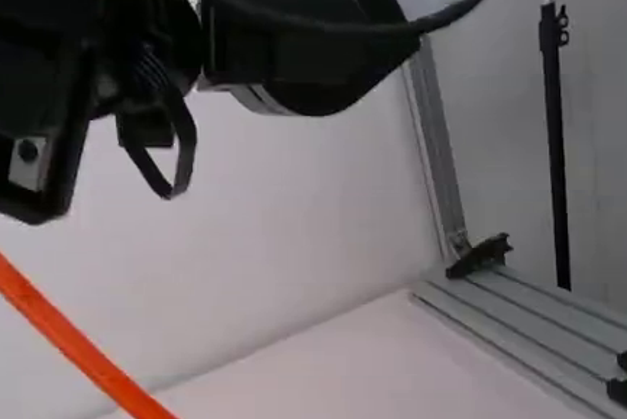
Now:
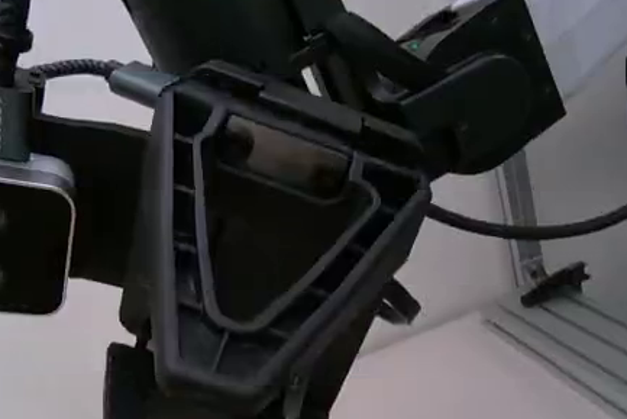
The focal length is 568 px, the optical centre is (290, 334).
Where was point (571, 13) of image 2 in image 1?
out of view
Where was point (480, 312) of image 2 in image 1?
[407, 288]
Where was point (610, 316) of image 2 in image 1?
[532, 285]
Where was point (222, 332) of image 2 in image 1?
moved
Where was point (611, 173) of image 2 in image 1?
[531, 145]
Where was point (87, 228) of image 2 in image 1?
moved
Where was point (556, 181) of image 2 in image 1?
[478, 153]
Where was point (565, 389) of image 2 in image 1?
[489, 358]
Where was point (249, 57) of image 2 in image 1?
out of view
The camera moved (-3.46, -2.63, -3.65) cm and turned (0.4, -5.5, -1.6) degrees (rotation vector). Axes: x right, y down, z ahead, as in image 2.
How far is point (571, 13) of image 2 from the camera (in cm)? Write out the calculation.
Same point in image 1: out of view, so can't triangulate
Estimated depth: about 23.0 cm
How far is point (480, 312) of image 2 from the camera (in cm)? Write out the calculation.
Same point in image 1: (407, 288)
Lens distortion: small
Without the rotation = (407, 288) rotated by (-0.4, 5.5, 1.6) degrees = (466, 295)
Disparity in y = 295 - 312 = -17 px
Pixels from centre = 295 - 334 = -39 px
Depth = (focal length * move down - pixels from centre * move ahead) / disparity = (568 * (-2.63) - (-39) * (-3.65)) / (-17) = (-1493.84 - 142.35) / (-17) = -1636.19 / (-17) = 96.2 cm
